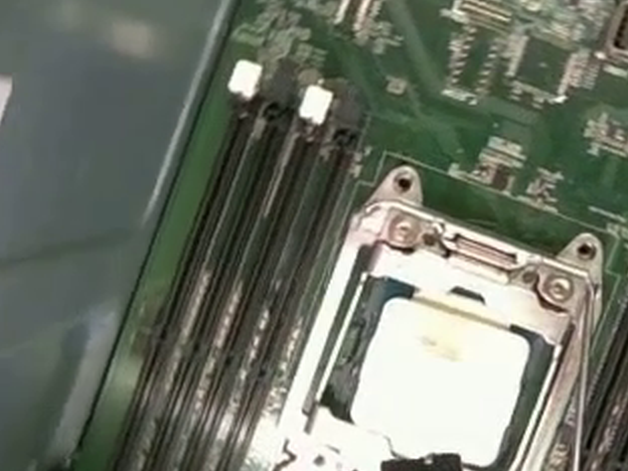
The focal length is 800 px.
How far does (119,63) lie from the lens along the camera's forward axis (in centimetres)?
17.4

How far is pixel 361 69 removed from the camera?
22.8 centimetres

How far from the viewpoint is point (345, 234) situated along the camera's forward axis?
9.08 inches

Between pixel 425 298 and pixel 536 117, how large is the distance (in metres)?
0.06

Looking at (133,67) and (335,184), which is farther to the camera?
(335,184)

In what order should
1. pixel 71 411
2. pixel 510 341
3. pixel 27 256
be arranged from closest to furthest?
pixel 27 256 < pixel 510 341 < pixel 71 411

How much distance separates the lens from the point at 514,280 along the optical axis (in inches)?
8.84

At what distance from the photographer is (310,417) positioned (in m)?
0.23

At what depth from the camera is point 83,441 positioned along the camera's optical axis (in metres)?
0.25

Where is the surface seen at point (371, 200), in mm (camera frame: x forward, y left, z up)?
(228, -17, 10)

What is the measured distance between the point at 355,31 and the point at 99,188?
0.283ft

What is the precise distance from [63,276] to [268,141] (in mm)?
69

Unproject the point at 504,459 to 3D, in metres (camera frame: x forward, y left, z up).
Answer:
(0.227, -0.054, -0.063)

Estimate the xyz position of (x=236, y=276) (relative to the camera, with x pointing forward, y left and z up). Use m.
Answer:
(0.236, 0.022, -0.012)

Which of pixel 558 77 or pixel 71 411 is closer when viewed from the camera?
pixel 558 77

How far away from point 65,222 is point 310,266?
0.249 feet

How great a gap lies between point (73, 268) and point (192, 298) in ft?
0.16

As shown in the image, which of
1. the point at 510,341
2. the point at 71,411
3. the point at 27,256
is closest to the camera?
the point at 27,256

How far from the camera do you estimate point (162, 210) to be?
238mm

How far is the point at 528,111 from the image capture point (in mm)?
223

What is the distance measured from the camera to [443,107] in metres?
0.23

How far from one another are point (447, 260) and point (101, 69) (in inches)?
4.24

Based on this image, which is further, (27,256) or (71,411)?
(71,411)
